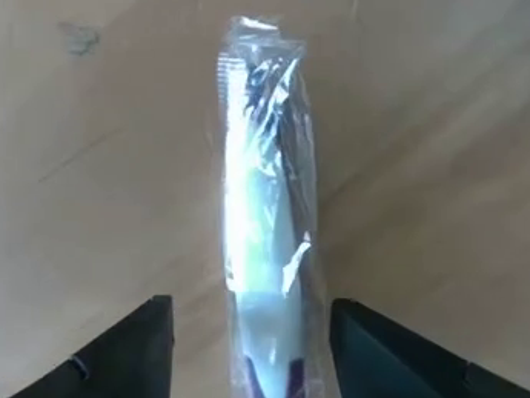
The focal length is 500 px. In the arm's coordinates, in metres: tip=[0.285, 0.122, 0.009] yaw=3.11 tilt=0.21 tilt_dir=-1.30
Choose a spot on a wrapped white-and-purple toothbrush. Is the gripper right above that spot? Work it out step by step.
Wrapped white-and-purple toothbrush: at (260, 268)
Where the gripper would land: (252, 327)
Error right in the image ≈ 0.002 m
Error up in the image ≈ 0.015 m
Image right, in the arm's axes = (cos(yaw), sin(yaw)) = (cos(3.11), sin(3.11)) = (-1.000, 0.032)
Image up, in the arm's axes = (-sin(yaw), cos(yaw)) = (-0.032, -1.000)
Move = error right · image right + error up · image up = 0.002 · (-1.000, 0.032) + 0.015 · (-0.032, -1.000) = (-0.002, -0.015) m
Target = tip + move = (0.285, 0.122) + (-0.002, -0.015) = (0.283, 0.107) m
Distance to move = √((-0.002)² + (-0.015)²) = 0.015 m
Lined up (within 0.02 m)? 0.015 < 0.02, so yes
